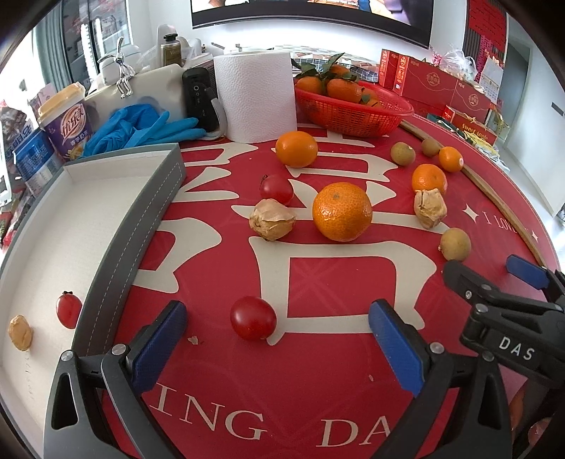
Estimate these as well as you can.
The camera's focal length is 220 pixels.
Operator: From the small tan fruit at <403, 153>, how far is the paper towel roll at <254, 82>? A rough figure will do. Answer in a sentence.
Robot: In the real scene, the small tan fruit at <403, 153> and the paper towel roll at <254, 82> are separated by 16 centimeters, point to point.
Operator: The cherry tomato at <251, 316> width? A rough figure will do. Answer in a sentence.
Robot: The breadth of the cherry tomato at <251, 316> is about 2 centimeters.
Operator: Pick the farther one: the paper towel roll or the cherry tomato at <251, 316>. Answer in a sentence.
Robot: Of the paper towel roll and the cherry tomato at <251, 316>, the one with the larger depth is the paper towel roll.
